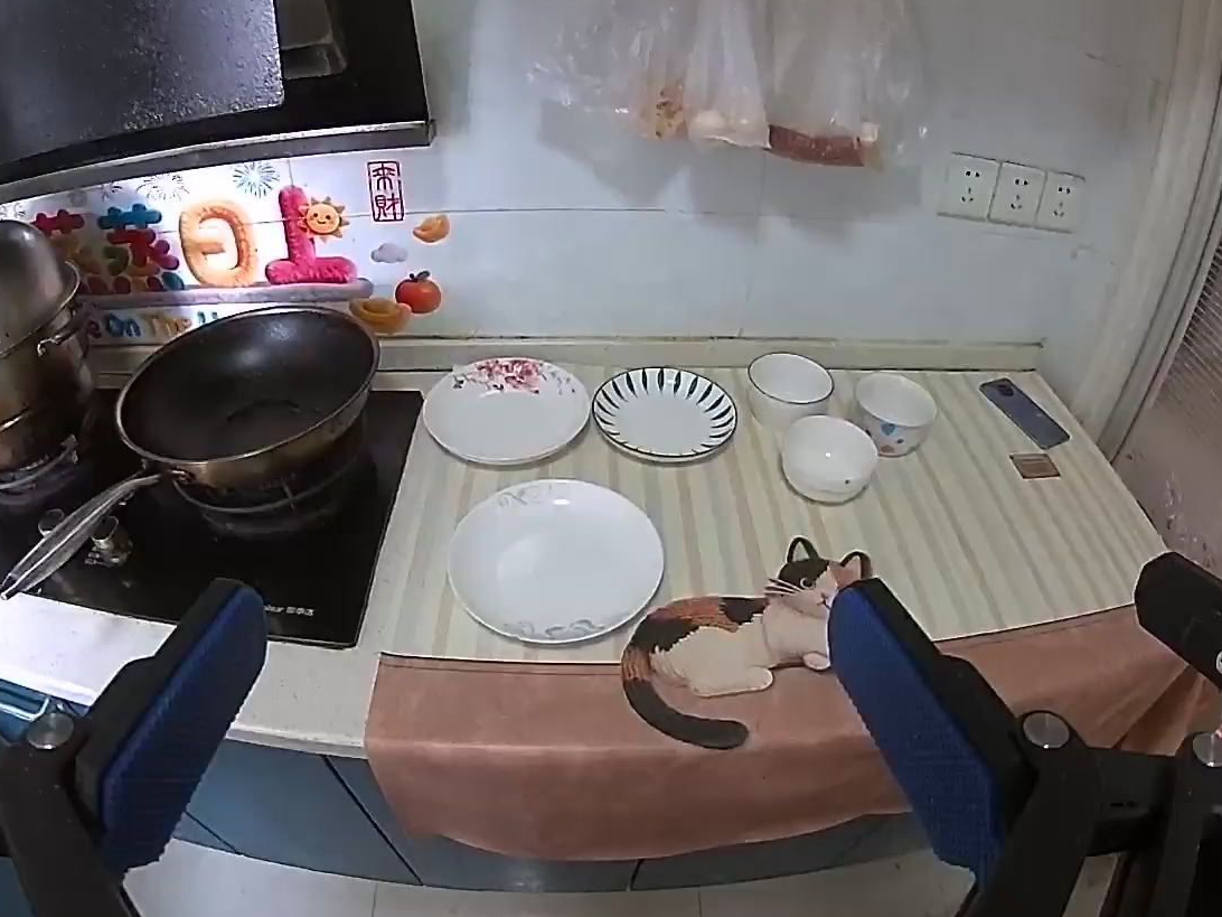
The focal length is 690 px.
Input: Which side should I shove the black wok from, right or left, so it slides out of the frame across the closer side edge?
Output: right
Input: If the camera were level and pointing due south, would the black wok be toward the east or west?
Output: east
